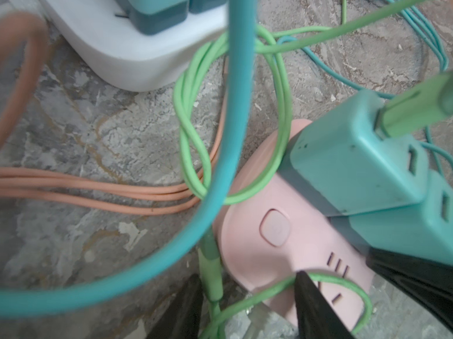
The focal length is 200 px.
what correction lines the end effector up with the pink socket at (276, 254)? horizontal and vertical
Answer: 1.5 centimeters right / 0.8 centimeters up
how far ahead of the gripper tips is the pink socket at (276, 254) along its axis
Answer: 0.9 centimeters
